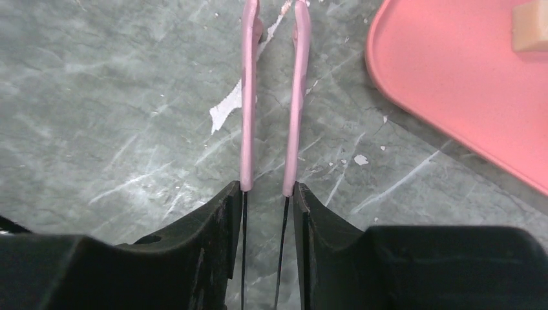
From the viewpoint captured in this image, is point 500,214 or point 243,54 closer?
point 243,54

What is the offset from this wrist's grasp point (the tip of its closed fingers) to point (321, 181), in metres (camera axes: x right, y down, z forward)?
(0.031, -0.002, 0.019)

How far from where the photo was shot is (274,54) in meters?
0.16

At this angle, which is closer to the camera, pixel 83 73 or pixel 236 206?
pixel 236 206

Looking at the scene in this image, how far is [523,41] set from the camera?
6.40 inches

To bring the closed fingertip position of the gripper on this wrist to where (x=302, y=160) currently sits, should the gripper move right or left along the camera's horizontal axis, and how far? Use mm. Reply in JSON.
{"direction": "right", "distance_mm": 20}

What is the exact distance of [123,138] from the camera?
0.16m

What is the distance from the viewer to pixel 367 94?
167 millimetres

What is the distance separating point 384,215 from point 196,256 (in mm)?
137

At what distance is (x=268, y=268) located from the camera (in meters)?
0.17

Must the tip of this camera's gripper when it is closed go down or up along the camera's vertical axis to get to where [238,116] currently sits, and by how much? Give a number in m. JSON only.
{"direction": "up", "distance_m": 0.040}

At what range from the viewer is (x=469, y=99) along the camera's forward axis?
169mm

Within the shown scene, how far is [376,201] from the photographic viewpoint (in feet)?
0.56

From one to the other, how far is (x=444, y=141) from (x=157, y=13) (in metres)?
0.18

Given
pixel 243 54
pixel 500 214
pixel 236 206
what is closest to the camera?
pixel 236 206

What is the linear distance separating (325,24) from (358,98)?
1.86 inches

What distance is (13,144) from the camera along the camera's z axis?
156mm

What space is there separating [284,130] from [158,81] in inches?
3.03

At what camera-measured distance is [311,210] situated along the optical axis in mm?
100

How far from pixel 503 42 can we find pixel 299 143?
13.8cm

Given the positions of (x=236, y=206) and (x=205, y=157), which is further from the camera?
(x=205, y=157)

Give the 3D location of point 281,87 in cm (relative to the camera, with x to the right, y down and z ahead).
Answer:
(0.1, -3.8, 16.3)

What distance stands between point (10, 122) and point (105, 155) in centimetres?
5.4

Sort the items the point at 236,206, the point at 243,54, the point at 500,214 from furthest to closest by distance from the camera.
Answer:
the point at 500,214
the point at 243,54
the point at 236,206

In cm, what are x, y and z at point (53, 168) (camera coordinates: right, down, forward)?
(-12.8, 0.9, 15.8)

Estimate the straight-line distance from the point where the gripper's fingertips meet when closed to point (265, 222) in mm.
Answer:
29

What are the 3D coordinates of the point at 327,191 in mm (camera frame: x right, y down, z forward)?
(29, 23, 169)
